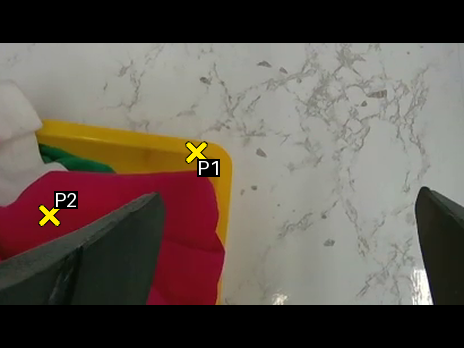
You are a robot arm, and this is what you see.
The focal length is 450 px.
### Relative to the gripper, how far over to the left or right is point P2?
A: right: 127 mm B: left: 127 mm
B

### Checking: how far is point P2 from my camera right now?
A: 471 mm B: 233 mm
B

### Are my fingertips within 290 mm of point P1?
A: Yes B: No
A

